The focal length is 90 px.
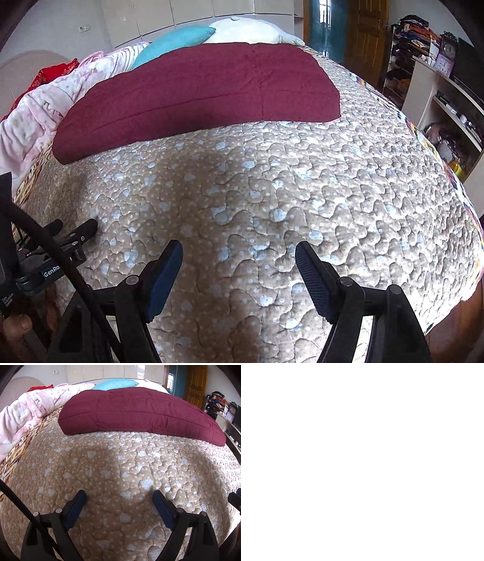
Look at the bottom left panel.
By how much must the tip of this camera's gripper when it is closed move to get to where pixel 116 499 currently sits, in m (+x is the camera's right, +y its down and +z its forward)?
(-0.004, 0.006, -0.022)

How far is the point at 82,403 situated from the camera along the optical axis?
0.507 ft

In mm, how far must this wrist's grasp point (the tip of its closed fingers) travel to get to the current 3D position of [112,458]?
56

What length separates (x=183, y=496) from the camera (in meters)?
0.107

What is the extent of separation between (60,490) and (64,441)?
5.29 inches

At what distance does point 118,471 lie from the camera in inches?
5.41

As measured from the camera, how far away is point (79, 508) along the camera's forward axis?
86mm

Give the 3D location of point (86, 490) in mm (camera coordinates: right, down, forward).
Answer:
(-45, 32, 116)

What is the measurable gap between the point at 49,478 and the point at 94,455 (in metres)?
0.092

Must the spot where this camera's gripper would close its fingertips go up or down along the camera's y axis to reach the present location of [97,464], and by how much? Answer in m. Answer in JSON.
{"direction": "up", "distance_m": 0.038}

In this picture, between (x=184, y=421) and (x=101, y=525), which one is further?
(x=184, y=421)

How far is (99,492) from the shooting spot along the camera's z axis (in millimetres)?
114

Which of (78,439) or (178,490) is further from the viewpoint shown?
(78,439)

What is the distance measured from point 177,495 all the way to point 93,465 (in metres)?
0.136

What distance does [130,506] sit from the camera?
0.103 m

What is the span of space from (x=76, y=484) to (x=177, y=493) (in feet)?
0.480

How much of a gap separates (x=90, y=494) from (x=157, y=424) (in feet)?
0.591

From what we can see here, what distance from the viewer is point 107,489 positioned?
0.387 ft

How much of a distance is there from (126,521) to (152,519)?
31 millimetres

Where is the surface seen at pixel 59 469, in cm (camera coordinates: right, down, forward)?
(-10.7, 0.6, 13.8)

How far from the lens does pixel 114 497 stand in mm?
110

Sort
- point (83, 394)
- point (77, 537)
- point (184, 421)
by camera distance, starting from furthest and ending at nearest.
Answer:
point (83, 394) → point (184, 421) → point (77, 537)

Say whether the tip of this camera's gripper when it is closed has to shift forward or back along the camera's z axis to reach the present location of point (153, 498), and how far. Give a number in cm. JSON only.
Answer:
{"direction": "back", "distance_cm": 2.7}

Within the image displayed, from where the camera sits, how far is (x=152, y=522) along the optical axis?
89 millimetres

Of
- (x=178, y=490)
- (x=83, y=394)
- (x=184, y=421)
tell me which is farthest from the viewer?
(x=83, y=394)

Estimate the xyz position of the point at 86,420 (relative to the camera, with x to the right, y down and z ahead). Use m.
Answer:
(-0.068, -0.093, 0.165)

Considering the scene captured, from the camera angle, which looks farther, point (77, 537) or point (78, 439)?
point (78, 439)
